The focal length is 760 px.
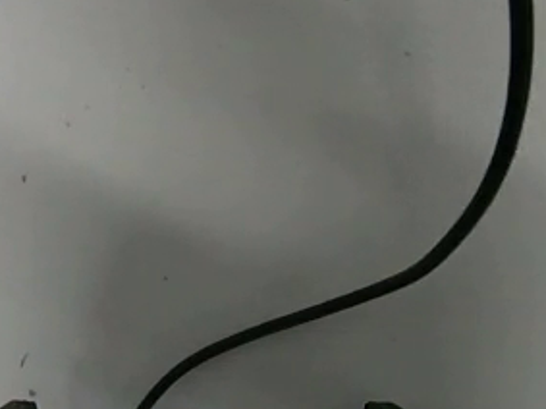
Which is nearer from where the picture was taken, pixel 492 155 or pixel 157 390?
pixel 492 155

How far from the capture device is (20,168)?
0.166 metres

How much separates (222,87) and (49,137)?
0.133ft

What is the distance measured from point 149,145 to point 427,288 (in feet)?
0.204

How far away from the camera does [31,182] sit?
16.5 centimetres

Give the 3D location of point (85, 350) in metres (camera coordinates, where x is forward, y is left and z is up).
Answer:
(0.166, 0.042, -0.033)

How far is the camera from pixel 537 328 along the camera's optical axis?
0.458ft

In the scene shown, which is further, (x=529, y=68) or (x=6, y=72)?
(x=6, y=72)

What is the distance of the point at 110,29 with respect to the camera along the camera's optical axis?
6.18 inches

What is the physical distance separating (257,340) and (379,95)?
5.3cm

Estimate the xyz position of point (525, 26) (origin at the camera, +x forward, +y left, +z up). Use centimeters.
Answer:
(13.7, -4.2, 3.0)

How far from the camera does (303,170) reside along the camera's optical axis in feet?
0.488

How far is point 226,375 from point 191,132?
0.051 metres

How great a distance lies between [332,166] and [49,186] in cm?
6.2

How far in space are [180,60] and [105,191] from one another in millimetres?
31

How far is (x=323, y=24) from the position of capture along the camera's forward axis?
0.477 ft

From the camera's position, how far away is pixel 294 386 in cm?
15.3

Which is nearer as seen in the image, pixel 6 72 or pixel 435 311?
pixel 435 311

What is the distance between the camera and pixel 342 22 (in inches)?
5.69

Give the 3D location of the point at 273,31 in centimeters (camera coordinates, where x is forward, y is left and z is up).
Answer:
(14.8, 0.0, 3.2)

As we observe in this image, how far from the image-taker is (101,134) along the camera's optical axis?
160 millimetres
